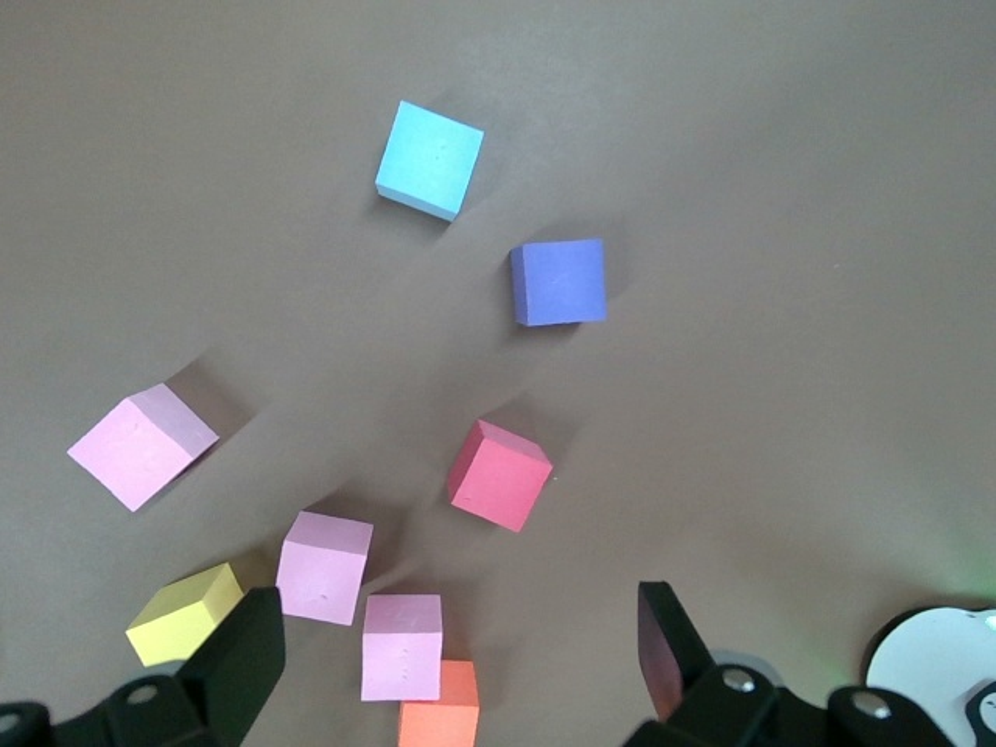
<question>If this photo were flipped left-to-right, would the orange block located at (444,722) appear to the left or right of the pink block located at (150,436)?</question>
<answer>Left</answer>
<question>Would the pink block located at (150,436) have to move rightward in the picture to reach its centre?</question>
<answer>Yes</answer>
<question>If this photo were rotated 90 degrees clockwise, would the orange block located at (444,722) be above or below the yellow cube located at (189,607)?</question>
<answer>Below</answer>
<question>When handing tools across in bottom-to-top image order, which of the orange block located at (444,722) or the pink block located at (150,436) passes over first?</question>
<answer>The orange block</answer>
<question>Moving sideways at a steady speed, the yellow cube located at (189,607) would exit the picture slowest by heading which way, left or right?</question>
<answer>Right</answer>
